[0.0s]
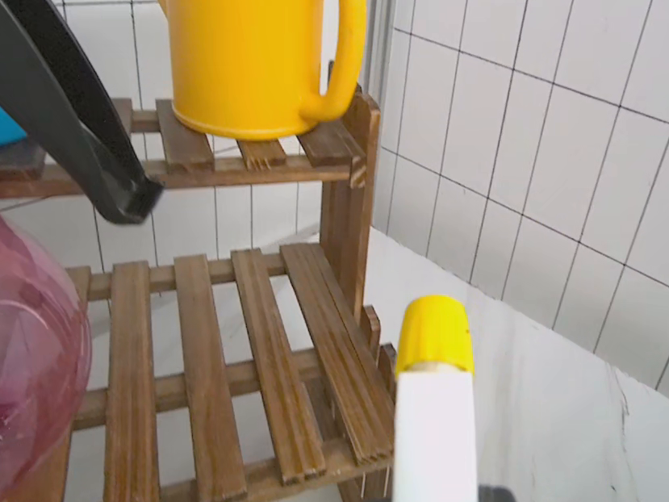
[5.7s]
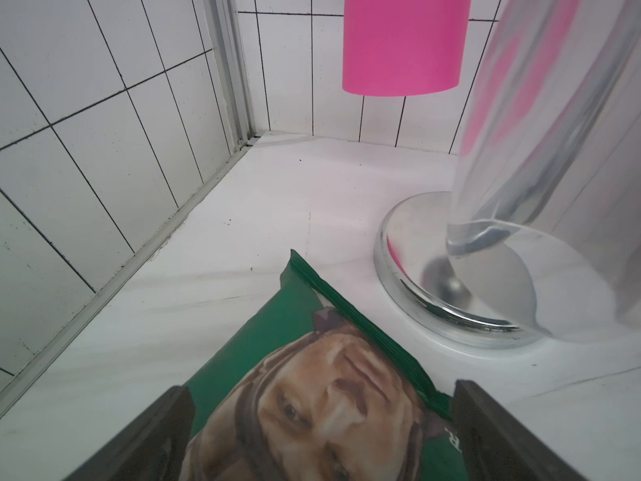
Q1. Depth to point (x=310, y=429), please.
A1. 4.2 inches

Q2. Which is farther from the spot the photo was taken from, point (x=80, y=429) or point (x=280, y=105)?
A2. point (x=280, y=105)

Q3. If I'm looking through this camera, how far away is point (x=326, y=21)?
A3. 13.5 inches

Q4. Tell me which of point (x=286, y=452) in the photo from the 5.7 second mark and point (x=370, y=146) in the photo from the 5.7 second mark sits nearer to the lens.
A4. point (x=286, y=452) in the photo from the 5.7 second mark

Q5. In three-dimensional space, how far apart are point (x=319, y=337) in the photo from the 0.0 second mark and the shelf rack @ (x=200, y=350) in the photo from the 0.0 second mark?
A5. 2.9 inches

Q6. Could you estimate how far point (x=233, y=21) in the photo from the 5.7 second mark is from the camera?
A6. 14.5 inches

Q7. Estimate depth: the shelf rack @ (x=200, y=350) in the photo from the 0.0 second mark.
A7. 13.9 inches

